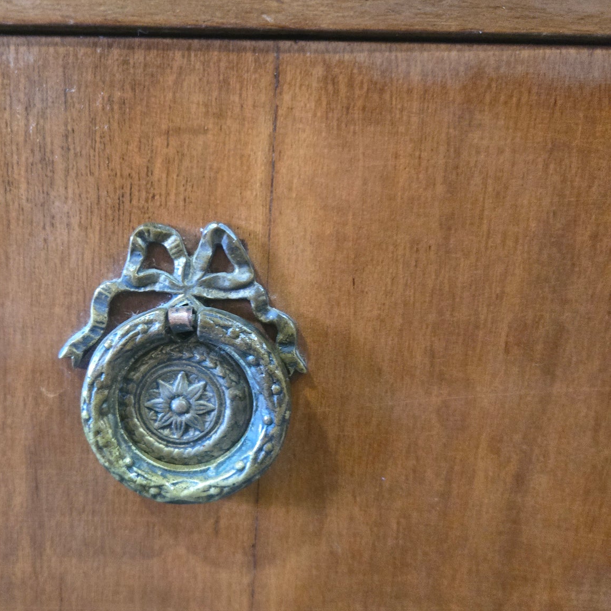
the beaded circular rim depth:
7.6 in
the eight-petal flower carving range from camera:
7.5 in
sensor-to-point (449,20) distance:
7.0 in
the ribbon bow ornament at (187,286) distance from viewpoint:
7.4 in
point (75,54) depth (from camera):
7.2 in
